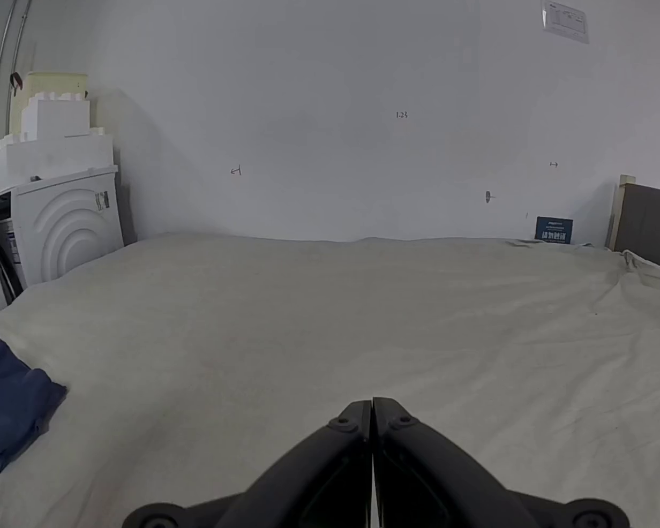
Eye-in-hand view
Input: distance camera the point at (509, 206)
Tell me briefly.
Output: The camera is separated from the point at (509, 206) by 39.8 inches.
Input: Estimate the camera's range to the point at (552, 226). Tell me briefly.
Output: From the viewpoint of this photo, the point at (552, 226) is 39.1 inches away.
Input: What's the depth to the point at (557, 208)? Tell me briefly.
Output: The depth of the point at (557, 208) is 38.0 inches.
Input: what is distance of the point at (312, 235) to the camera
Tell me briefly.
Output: Seen from the camera, the point at (312, 235) lies at a depth of 47.0 inches.
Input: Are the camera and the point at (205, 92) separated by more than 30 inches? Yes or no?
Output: yes
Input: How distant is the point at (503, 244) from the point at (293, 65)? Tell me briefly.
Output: The 3D distance between the point at (293, 65) and the point at (503, 244) comes to 40.1 inches.
